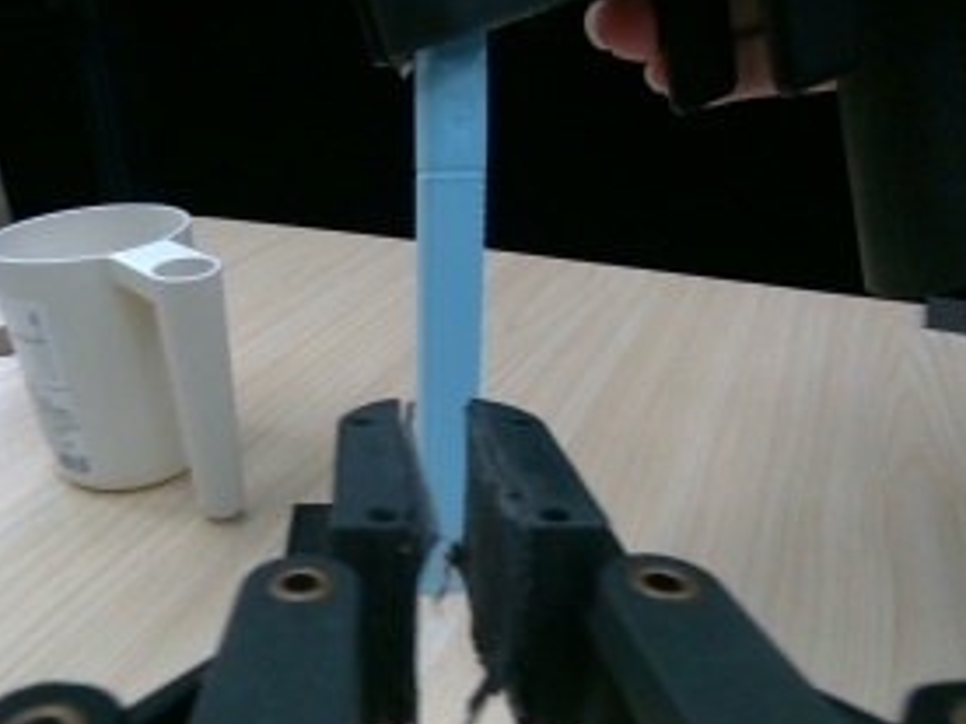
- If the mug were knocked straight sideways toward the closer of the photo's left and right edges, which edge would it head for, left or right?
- Left.
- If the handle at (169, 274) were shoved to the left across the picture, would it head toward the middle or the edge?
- The edge.
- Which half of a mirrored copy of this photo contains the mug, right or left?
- Right.
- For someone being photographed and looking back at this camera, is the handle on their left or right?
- Right.
